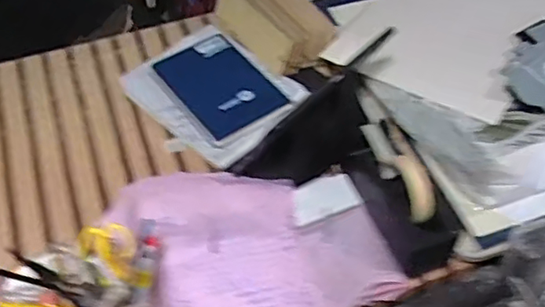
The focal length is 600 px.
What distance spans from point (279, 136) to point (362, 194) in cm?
15.1

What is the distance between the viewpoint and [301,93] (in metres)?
0.950

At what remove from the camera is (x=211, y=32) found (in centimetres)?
103.9

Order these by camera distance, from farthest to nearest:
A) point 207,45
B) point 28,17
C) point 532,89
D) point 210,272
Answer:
point 28,17
point 207,45
point 532,89
point 210,272

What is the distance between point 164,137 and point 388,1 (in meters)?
0.477

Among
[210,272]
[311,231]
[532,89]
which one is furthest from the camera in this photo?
[532,89]

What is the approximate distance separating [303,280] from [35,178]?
1.369 ft

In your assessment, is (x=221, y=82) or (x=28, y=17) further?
(x=28, y=17)

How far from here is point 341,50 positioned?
95.8cm

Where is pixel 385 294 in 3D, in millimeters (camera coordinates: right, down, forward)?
(139, 173, 722)

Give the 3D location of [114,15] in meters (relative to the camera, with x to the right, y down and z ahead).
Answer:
(-0.388, -0.339, 1.478)

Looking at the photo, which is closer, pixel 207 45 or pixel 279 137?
pixel 279 137

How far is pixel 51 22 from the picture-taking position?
1.418 metres

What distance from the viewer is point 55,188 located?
85.2 centimetres

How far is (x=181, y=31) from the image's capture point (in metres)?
1.066

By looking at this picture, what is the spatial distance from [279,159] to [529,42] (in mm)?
466

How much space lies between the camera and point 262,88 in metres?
0.945

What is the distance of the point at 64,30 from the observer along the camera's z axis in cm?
143.4

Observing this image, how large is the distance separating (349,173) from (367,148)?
0.050 meters

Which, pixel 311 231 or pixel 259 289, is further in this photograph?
pixel 311 231

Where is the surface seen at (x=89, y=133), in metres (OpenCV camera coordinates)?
(-0.279, -0.031, 0.917)

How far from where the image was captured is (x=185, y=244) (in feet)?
2.375

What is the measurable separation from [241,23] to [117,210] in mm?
398
